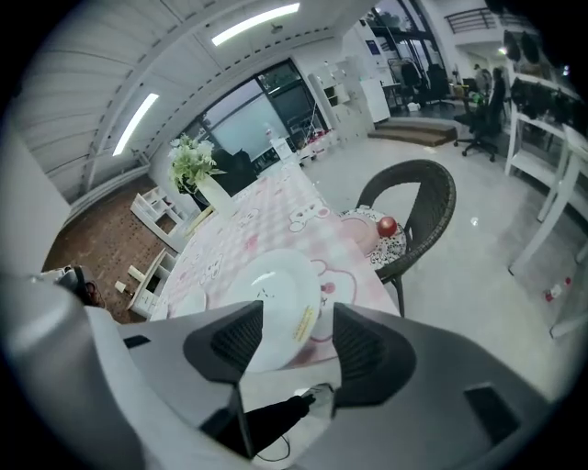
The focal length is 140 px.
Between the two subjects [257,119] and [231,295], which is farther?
[257,119]

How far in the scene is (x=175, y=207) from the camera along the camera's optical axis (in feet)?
10.17

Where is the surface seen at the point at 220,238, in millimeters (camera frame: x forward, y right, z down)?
(383, -227, 5)

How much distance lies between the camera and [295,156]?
9.738 ft

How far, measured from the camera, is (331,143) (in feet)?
9.36

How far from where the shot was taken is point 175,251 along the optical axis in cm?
295.5

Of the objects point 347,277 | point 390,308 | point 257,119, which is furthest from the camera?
point 257,119

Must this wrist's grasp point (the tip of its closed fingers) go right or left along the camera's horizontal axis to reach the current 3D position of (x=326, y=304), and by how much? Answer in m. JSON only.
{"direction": "right", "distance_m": 0.033}

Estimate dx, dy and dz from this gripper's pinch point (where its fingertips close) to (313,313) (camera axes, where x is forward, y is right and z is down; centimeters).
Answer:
(0.3, 2.1, 1.3)

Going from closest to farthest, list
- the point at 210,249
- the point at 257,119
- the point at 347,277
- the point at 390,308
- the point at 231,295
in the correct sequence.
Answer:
the point at 390,308, the point at 347,277, the point at 231,295, the point at 210,249, the point at 257,119

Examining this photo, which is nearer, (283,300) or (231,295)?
(283,300)

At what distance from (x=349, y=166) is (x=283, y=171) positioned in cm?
194.9

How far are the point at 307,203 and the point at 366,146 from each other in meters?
2.97

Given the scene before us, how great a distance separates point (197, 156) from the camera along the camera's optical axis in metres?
0.33

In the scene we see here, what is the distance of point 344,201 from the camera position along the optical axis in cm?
155.9

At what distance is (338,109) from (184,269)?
3595 mm

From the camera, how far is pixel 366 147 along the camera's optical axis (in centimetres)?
225.6

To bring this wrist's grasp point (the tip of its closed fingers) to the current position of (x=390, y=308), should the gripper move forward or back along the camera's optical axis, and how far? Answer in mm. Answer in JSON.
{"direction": "back", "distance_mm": 21}

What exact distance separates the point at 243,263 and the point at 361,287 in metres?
0.19

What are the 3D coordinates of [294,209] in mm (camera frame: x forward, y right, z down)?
(259, -5, -50)

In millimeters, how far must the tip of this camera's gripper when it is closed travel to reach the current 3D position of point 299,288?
33

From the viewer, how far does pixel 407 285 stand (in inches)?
27.20

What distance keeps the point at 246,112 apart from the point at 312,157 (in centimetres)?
201.0

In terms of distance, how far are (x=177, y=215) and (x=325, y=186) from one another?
3.86 metres

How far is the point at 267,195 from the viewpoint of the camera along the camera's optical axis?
1.336 feet

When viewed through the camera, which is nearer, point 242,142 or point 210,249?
point 210,249

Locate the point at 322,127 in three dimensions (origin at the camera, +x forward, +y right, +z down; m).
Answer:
(3.013, 0.659, -2.823)
